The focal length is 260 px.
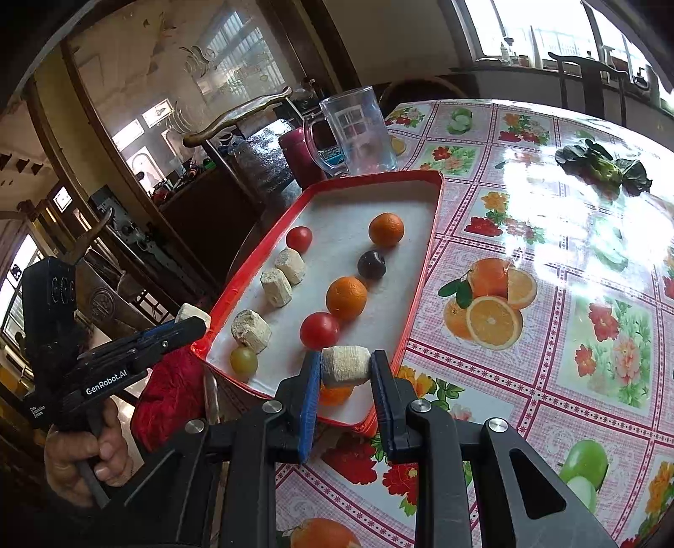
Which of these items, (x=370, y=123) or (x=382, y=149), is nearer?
(x=370, y=123)

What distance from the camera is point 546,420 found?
11.1cm

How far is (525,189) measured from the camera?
0.25 meters

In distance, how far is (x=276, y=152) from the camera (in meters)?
0.70

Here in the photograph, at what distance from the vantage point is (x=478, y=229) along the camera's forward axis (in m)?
0.24

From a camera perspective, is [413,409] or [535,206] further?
[535,206]

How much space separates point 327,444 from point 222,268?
125.1cm

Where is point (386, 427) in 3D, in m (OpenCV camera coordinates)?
(0.014, 0.044, 0.074)

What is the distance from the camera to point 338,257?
28.6 centimetres

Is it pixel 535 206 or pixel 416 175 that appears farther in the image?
pixel 416 175

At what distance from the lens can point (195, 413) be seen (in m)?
0.47

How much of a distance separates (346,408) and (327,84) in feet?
5.76

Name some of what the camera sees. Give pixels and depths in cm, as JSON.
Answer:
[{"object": "pale chunk", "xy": [345, 365], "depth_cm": 11.2}, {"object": "orange", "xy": [335, 395], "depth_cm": 16.1}]

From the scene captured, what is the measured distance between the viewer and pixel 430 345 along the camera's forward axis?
0.18 meters

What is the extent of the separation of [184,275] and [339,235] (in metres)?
1.11

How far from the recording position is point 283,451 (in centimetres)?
6.5

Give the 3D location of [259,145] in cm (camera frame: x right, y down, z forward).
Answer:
(-25.2, -43.2, 65.8)

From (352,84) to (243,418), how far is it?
197.0cm
